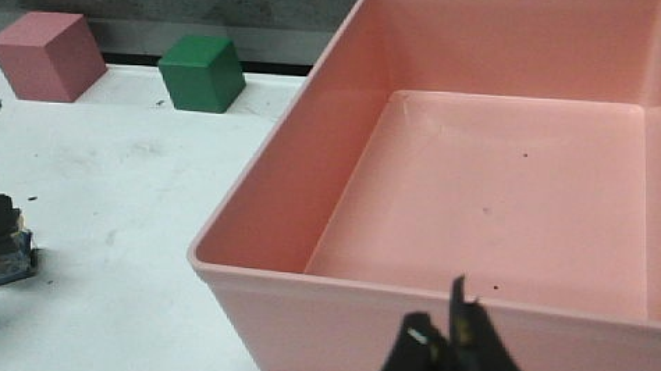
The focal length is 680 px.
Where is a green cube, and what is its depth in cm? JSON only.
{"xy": [202, 72], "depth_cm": 58.7}
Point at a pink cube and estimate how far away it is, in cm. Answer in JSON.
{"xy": [46, 53], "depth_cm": 60.9}
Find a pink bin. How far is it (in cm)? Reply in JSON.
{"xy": [486, 132], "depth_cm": 56.0}
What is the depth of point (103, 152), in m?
0.581
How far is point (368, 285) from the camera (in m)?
0.311
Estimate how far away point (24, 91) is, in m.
0.646
